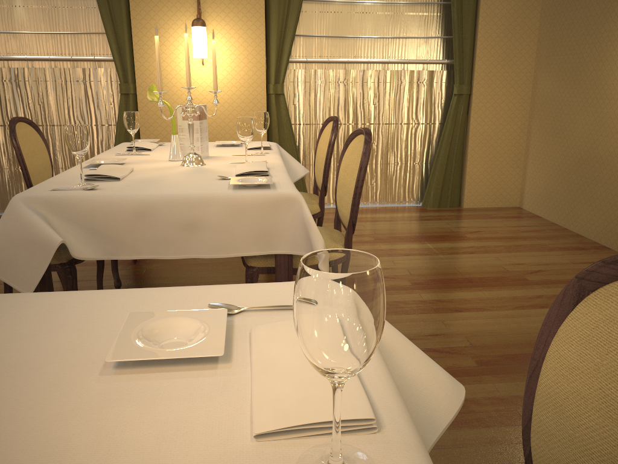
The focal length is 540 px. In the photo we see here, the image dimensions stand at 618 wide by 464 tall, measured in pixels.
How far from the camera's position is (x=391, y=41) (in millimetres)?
4830

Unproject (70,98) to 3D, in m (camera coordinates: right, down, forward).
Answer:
(-2.05, -1.15, 4.61)

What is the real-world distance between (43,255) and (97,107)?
10.5 ft

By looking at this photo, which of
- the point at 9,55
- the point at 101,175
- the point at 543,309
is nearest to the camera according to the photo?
the point at 101,175

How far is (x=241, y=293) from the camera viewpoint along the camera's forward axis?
1011 millimetres

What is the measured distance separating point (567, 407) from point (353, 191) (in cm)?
156

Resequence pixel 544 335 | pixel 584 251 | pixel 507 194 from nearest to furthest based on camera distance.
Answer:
pixel 544 335 → pixel 584 251 → pixel 507 194

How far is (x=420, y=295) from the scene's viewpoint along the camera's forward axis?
2992mm

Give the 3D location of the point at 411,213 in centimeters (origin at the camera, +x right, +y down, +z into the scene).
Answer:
(93, -17, 486)

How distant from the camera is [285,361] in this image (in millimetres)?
737

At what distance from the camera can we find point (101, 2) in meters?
4.30

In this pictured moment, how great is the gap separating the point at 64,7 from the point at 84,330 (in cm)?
445

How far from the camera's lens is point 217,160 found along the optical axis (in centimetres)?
274

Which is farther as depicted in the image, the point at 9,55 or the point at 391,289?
the point at 9,55

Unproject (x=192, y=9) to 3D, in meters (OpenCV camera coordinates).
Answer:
(-0.95, -1.81, 4.36)

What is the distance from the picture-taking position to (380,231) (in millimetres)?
4263

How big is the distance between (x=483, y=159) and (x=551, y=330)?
4449 mm

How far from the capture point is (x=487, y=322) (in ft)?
8.71

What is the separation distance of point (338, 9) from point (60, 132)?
2657 millimetres

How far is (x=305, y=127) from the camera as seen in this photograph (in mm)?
4892

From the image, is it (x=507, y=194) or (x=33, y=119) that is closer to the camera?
(x=33, y=119)

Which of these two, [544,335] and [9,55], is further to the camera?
[9,55]

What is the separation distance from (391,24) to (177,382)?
15.3 ft
